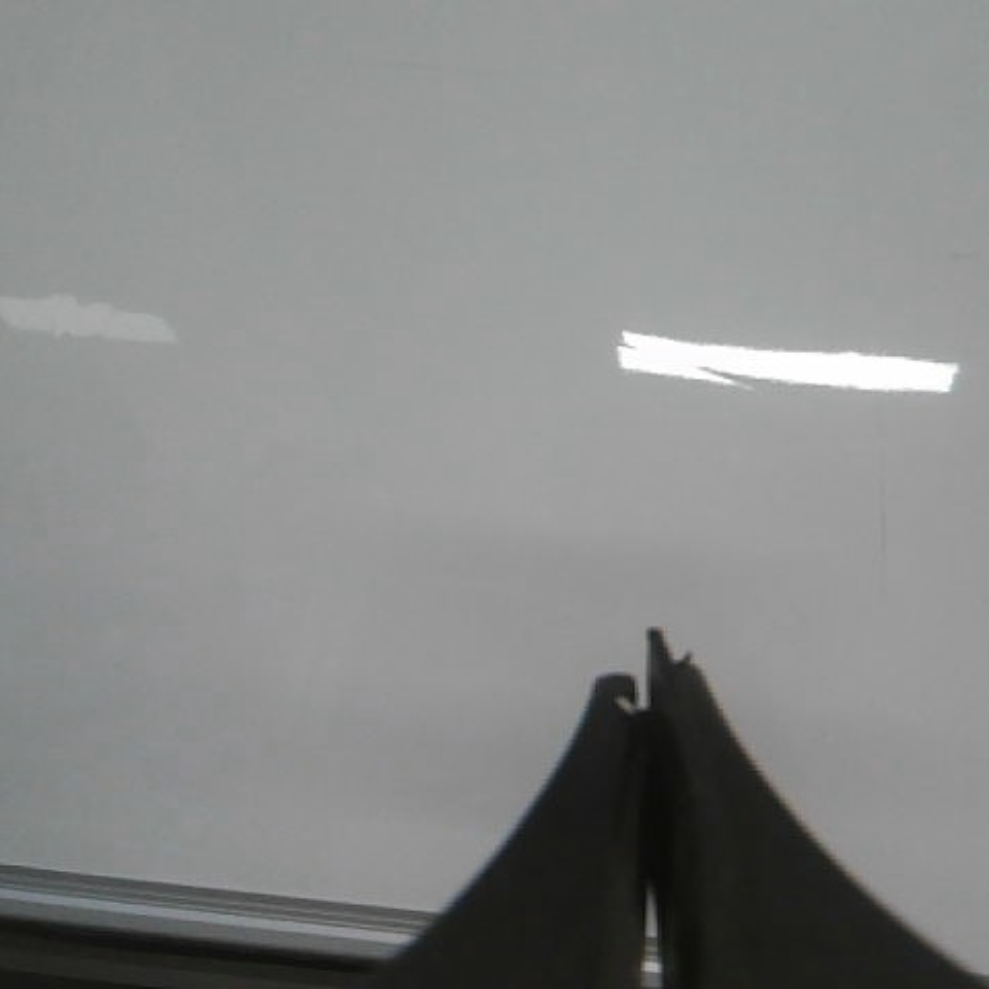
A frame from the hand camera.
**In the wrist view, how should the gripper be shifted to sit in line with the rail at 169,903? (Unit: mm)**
173 left, 207 down

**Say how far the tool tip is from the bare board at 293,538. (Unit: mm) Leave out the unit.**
271

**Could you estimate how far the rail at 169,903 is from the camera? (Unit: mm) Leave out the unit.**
372

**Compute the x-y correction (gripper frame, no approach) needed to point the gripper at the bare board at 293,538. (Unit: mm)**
124 left, 77 down

